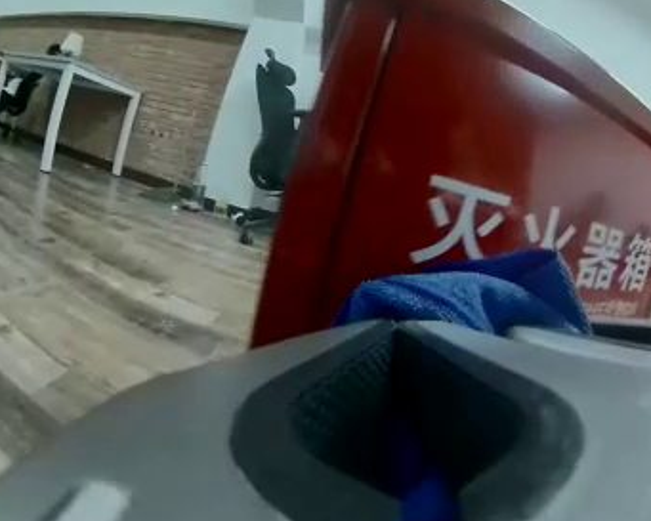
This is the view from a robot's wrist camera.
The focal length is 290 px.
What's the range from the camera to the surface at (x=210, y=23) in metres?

1.76 meters

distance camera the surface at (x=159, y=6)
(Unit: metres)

1.74 meters

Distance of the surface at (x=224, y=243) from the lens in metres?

1.39 meters

